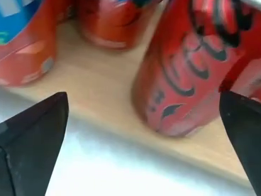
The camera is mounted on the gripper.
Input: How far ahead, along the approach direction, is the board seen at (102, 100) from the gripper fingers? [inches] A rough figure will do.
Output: 3 in
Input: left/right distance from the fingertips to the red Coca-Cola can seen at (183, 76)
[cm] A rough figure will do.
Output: right by 2 cm
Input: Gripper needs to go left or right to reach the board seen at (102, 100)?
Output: left
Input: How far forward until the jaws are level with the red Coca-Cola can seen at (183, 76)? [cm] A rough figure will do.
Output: 2 cm
